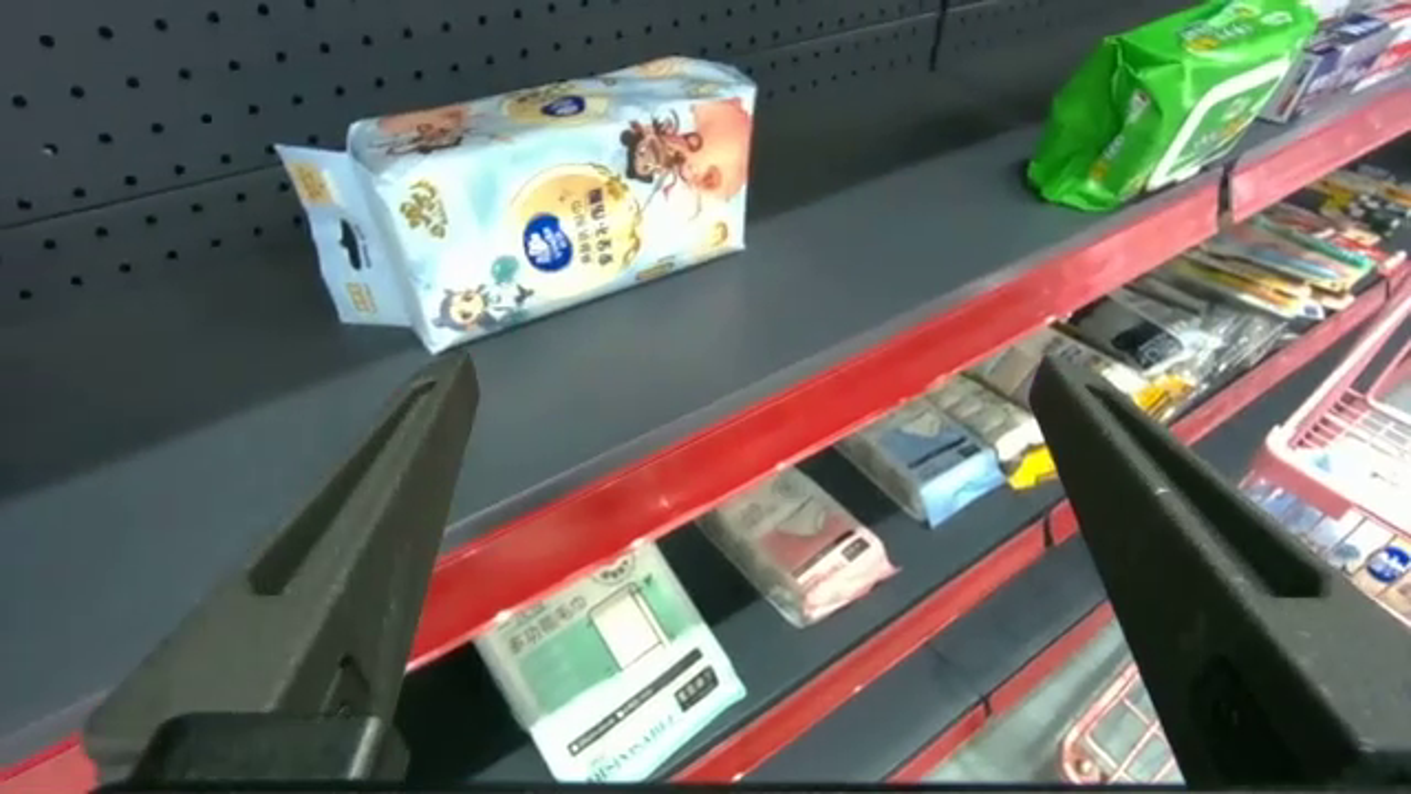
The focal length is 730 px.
Input: Reading the scene left to right like a line of text, which comes first, the pale printed pack at pixel (541, 199) or the green pack at pixel (1158, 100)?
Output: The pale printed pack
Input: To put a marker next to the pale printed pack at pixel (541, 199) on the side nearest the green pack at pixel (1158, 100), should it go on the left or right of the pale printed pack at pixel (541, 199) in the photo?
Output: Right
